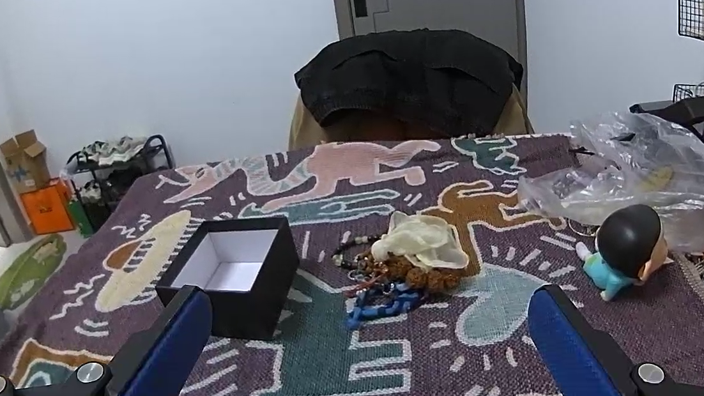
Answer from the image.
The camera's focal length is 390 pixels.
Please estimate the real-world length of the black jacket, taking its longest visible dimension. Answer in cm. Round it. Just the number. 47
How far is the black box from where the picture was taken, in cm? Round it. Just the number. 43
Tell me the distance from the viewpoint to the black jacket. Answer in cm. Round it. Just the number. 80
